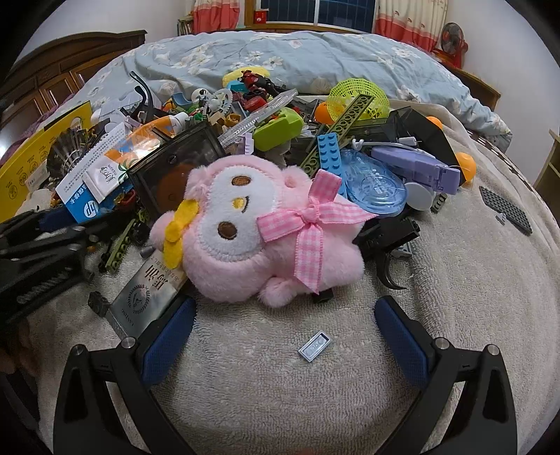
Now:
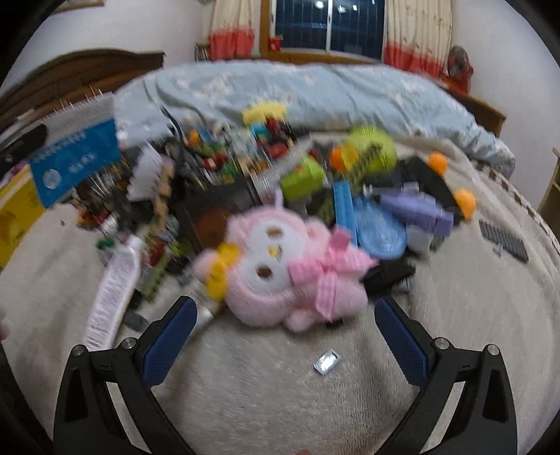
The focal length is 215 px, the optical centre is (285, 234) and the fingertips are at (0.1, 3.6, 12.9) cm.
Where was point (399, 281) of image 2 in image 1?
[399, 246]
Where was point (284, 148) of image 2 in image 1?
[262, 101]
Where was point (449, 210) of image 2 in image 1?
[452, 167]
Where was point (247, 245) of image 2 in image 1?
[208, 199]
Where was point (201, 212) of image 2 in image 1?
[161, 174]
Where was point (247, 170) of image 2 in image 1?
[217, 122]
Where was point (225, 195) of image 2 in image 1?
[190, 152]
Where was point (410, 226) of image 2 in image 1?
[409, 181]
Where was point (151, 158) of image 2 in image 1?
[118, 123]
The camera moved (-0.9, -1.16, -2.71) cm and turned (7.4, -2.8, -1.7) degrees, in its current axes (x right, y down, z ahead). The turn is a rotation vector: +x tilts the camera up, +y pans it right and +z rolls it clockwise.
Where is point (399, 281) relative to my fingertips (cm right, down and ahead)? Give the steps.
Same point in image 1: (399, 246)
Lens distortion: too large to triangulate
Depth by eye ≈ 13.6 cm
Right of the camera ≈ 8.3 cm
Down from the camera ≈ 3.4 cm
From the fingertips = (right, down, depth) − fingertips = (8.3, 3.4, 13.6) − (0.1, 3.6, 12.9) = (8.2, -0.2, 0.7) cm
Would the fingertips close on that exact spot? no
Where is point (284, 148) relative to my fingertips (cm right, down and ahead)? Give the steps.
Same point in image 1: (262, 101)
Lens distortion: too large to triangulate
Depth by eye ≈ 21.9 cm
Right of the camera ≈ 0.0 cm
Down from the camera ≈ -9.3 cm
From the fingertips = (right, down, depth) − fingertips = (0.0, -9.3, 21.9) − (0.1, 3.6, 12.9) = (-0.1, -12.9, 9.0) cm
Would the fingertips close on that exact spot? no
